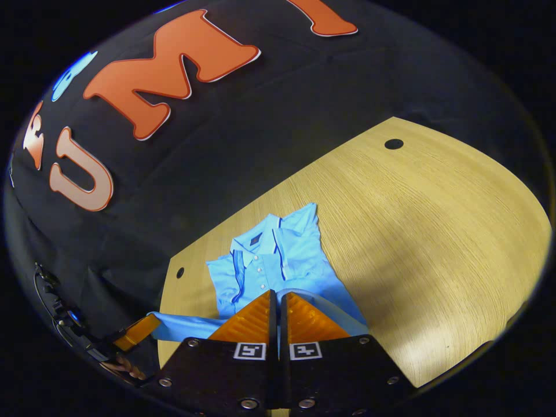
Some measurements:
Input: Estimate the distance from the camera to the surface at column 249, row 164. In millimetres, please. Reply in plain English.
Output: Close to 480 millimeters.
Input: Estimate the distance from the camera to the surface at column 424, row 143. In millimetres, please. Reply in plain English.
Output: Close to 320 millimeters.
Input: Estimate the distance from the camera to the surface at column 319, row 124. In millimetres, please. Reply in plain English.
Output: Close to 431 millimeters.
